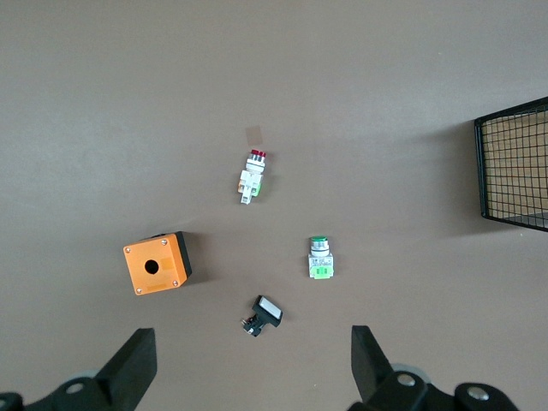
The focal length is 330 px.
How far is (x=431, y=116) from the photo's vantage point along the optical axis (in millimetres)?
511

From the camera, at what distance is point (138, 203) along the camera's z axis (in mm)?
545

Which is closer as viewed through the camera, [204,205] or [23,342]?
[204,205]

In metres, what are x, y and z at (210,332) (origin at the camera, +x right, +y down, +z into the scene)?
(-0.114, 0.211, 0.566)

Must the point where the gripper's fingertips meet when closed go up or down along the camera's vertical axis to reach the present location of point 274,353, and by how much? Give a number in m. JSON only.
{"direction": "down", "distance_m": 0.184}

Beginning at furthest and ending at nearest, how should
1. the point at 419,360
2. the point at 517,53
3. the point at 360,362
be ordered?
the point at 419,360, the point at 517,53, the point at 360,362

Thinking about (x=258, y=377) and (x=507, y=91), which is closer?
(x=507, y=91)

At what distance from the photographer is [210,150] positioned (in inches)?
20.89

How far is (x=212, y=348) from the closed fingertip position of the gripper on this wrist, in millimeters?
453

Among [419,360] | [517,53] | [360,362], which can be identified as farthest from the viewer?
[419,360]

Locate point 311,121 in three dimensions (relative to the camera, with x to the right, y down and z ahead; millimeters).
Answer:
(54, -138, 519)

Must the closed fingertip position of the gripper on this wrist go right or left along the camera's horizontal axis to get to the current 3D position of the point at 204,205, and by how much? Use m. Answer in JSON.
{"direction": "left", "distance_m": 0.108}

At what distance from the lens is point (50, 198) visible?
0.550 metres

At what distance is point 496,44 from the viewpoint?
49.6 cm

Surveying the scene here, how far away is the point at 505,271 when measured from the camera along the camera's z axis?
0.534m

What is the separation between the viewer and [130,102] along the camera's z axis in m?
0.527

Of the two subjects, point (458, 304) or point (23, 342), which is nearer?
point (458, 304)

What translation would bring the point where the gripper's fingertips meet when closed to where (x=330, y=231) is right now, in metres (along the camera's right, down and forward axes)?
(0.097, -0.026, 0.374)

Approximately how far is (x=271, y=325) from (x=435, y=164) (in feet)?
1.225

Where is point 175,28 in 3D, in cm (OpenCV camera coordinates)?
(-15.6, -28.0, 51.1)

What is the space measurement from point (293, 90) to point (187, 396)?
1.806 ft

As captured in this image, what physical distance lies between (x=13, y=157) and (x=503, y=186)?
2.571ft

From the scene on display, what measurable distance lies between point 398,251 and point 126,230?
1.475 feet

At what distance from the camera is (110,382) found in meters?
0.113

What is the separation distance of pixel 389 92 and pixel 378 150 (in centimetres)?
8.9

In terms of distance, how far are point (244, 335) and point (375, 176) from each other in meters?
0.342

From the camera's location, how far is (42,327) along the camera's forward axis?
57.7cm
